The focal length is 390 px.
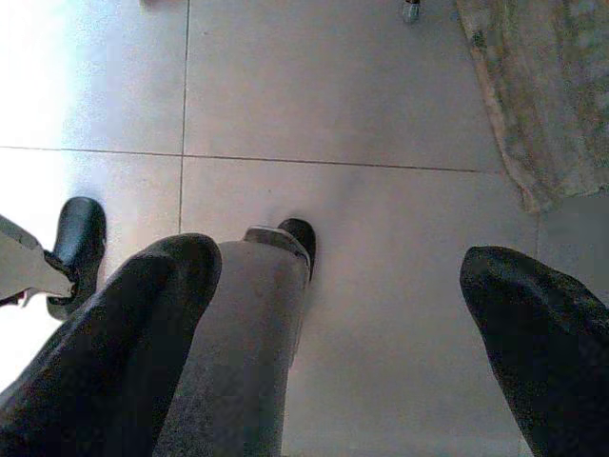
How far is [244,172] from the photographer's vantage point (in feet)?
1.915

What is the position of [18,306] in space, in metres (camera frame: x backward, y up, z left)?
(-0.414, -0.088, 0.308)

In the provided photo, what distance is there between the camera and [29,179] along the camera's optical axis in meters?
0.587

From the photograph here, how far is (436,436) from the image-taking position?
1.978 feet

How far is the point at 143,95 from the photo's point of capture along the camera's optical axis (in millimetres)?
576

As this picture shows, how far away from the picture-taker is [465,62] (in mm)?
575

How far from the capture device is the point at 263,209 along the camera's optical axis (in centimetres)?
58.7

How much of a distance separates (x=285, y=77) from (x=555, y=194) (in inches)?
17.40

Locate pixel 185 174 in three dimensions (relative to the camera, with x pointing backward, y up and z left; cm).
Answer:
(-58.5, 7.5, 18.2)

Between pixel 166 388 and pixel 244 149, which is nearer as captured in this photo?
pixel 166 388

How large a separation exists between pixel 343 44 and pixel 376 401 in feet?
1.795

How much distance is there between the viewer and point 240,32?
1.866 feet

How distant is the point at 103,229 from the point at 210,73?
0.289 metres

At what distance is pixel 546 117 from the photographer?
57.5 cm

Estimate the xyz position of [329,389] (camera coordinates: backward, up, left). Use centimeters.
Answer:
(-60.2, -26.0, -3.9)

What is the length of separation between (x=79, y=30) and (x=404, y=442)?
79.8cm

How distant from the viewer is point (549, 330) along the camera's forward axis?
0.069 m

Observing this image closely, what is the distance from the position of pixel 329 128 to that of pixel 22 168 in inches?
18.58

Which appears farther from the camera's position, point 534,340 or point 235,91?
point 235,91

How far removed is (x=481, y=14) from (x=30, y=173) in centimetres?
71.9

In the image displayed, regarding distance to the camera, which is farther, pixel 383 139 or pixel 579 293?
pixel 383 139
